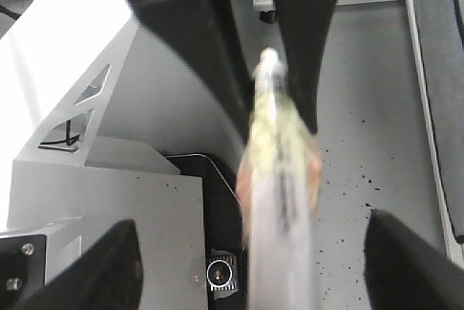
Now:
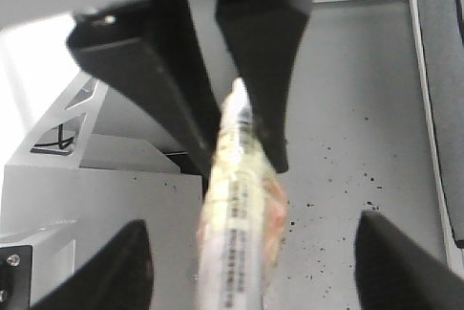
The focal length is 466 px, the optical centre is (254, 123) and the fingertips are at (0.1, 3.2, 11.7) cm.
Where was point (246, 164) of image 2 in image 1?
[284, 118]
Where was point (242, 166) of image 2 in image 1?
[281, 120]
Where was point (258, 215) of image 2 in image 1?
[300, 163]
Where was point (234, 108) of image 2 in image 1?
[267, 72]
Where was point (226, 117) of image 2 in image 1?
[261, 80]
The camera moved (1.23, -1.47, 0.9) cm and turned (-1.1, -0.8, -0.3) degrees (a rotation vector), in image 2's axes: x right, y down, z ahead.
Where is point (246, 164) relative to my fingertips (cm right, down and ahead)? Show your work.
Match in image 1: (284, 118)
Lens distortion: small
With the camera's turn undone = (284, 118) rotated by (1.1, 0.8, 0.3) degrees = (291, 109)
Disparity in y = 109 − 164 = -55 px
Pixels from centre = 109 − 123 = -14 px
Depth = (focal length × move down − pixels from centre × move ahead) ÷ disparity = (466 × (-1.47) − (-14) × 0.9) ÷ (-55) = (-685.02 − (-12.6)) ÷ (-55) = -672.42 ÷ (-55) = 12.2 cm
Right of the camera = (x − centre x) × depth ÷ focal length = (246 − 254) × 12.2 ÷ 466 = -0.2 cm
Down from the camera = (y − centre y) × depth ÷ focal length = (164 − 123) × 12.2 ÷ 466 = 1.1 cm
Offset = (right, down, depth) − fingertips = (-0.2, 1.1, 12.2) − (0.1, 3.2, 11.7) = (-0.3, -2.1, 0.5) cm
Between the fingers? no
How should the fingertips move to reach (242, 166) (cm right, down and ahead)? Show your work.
Match in image 1: (281, 120)
Lens distortion: small
With the camera's turn undone = (281, 120) rotated by (1.1, 0.8, 0.3) degrees = (288, 111)
Disparity in y = 111 − 166 = -55 px
Pixels from centre = 111 − 123 = -12 px
Depth = (focal length × move down − pixels from centre × move ahead) ÷ disparity = (466 × (-1.47) − (-12) × 0.9) ÷ (-55) = (-685.02 − (-10.8)) ÷ (-55) = -674.22 ÷ (-55) = 12.3 cm
Right of the camera = (x − centre x) × depth ÷ focal length = (242 − 254) × 12.3 ÷ 466 = -0.3 cm
Down from the camera = (y − centre y) × depth ÷ focal length = (166 − 123) × 12.3 ÷ 466 = 1.1 cm
Offset = (right, down, depth) − fingertips = (-0.3, 1.1, 12.3) − (0.1, 3.2, 11.7) = (-0.4, -2.1, 0.6) cm
Between the fingers? maybe
